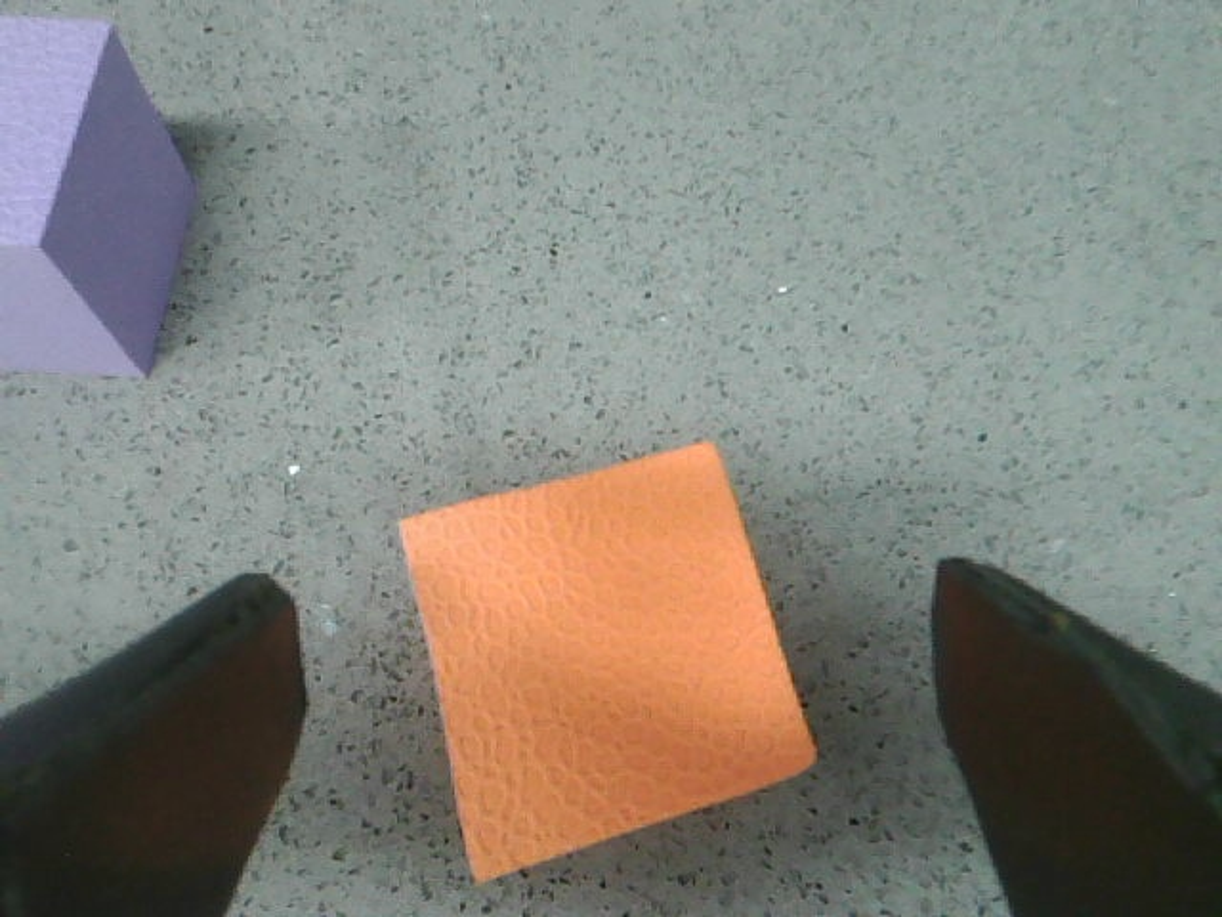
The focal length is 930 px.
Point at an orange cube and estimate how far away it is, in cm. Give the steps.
Position in the image: (602, 650)
Endpoints: (541, 483), (648, 824)
Size in the image = √((648 − 541)² + (824 − 483)²) = 357 px
Actual size ≈ 5.9 cm
Depth = focal length × actual size / size in the image = 930 × 5.9 / 357 = 15.4 cm
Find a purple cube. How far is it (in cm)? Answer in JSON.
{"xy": [77, 191], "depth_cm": 19.7}
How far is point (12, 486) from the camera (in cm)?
22.4
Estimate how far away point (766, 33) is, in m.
0.302
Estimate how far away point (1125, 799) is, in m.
0.075
